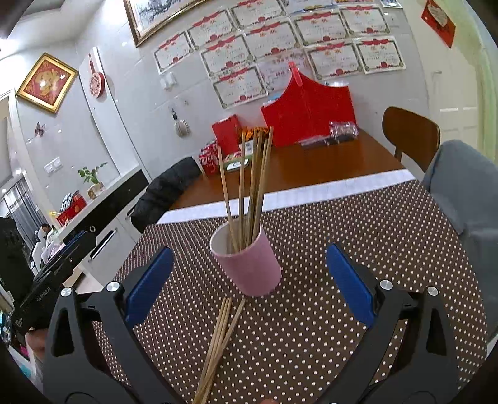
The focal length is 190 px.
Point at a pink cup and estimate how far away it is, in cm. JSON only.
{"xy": [249, 264], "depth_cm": 24.4}
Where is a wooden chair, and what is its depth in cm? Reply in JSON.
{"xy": [410, 136], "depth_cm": 53.8}
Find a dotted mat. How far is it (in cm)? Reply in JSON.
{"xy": [311, 310], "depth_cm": 22.4}
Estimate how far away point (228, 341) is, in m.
0.220
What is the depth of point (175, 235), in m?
0.531
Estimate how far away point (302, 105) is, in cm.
74.5
